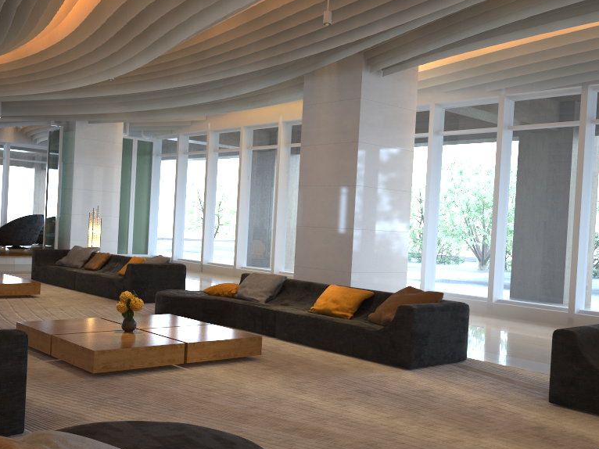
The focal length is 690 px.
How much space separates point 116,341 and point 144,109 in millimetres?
9773

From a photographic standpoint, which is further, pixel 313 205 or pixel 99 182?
pixel 99 182

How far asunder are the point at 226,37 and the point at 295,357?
540cm

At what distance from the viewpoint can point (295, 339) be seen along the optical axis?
7.23m

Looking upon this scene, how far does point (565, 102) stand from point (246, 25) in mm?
4890

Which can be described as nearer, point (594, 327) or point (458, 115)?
point (594, 327)

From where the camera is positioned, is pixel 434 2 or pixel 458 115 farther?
pixel 458 115

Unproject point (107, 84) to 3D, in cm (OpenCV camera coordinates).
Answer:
(-356, -259, 1306)

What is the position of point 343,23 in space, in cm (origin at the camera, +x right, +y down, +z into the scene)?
(53, -240, 832)

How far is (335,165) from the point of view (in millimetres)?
10255

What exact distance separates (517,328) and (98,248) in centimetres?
747

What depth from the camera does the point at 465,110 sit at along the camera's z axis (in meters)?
11.8

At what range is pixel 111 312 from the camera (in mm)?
8956

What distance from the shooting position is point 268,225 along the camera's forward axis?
1561cm

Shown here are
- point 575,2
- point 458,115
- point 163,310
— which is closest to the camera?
point 575,2

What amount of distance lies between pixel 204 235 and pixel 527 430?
13.4 meters

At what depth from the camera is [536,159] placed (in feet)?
35.2

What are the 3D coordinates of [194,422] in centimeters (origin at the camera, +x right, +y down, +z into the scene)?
(-64, 121, 423)

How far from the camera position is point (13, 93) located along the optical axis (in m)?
13.8

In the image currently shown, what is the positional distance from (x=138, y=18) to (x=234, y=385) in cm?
592

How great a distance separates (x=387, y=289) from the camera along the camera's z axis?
1044 centimetres

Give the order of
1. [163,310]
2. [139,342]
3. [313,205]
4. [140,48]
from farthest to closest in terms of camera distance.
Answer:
1. [313,205]
2. [140,48]
3. [163,310]
4. [139,342]

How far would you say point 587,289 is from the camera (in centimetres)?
1000
